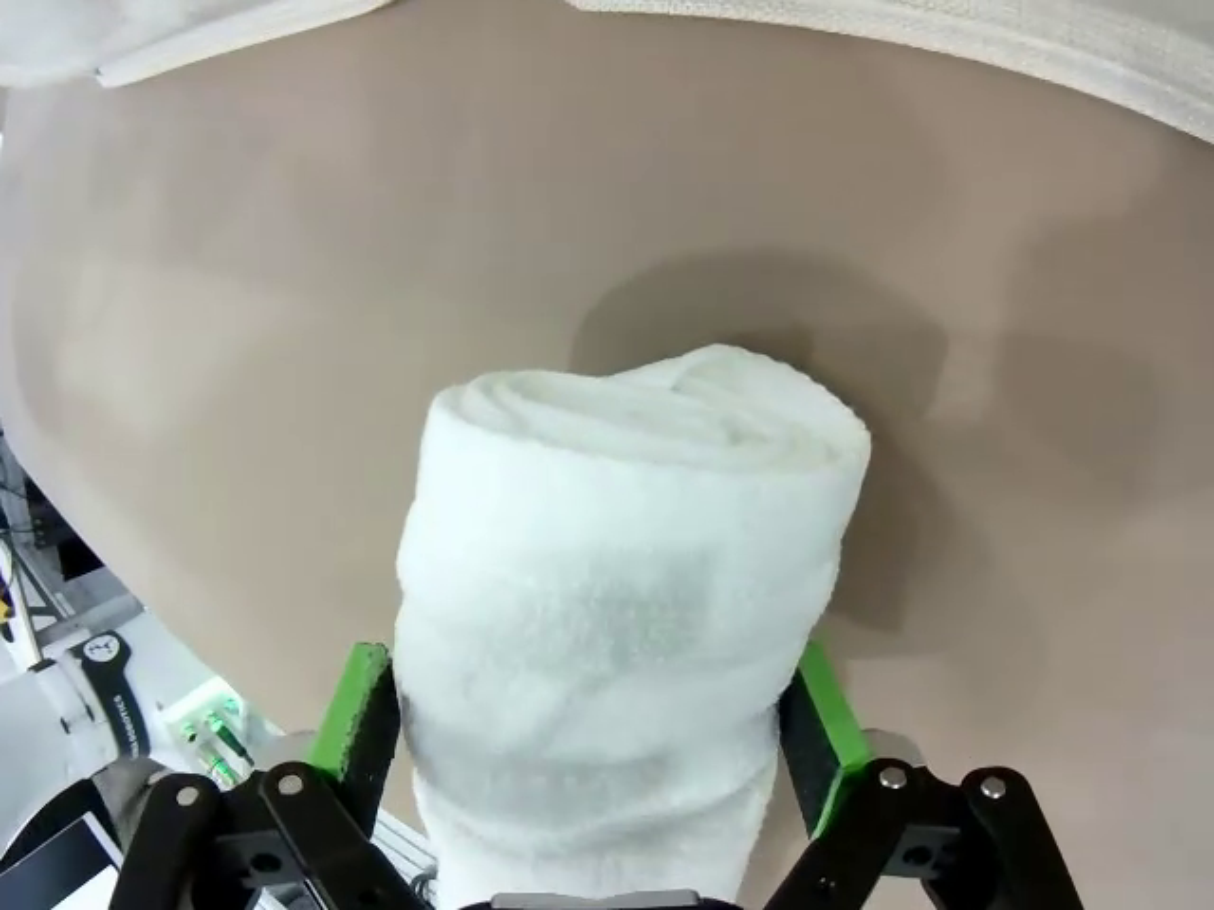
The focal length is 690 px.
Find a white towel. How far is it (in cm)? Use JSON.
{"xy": [626, 571], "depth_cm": 9.3}
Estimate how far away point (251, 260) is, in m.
0.219
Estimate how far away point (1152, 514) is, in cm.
11.3
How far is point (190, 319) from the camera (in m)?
0.248
